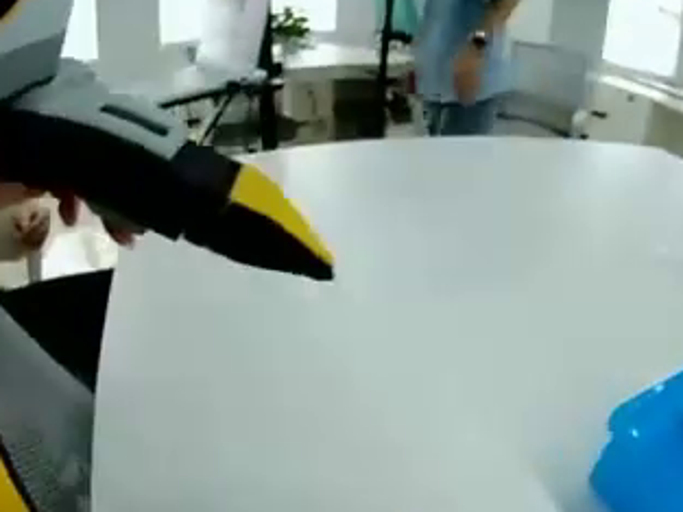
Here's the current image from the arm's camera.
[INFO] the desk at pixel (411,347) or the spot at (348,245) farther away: spot at (348,245)
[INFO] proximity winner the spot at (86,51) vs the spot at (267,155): spot at (267,155)
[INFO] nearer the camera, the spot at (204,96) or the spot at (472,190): spot at (472,190)
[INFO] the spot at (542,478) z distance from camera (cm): 21.5
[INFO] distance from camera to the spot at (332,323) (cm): 33.9
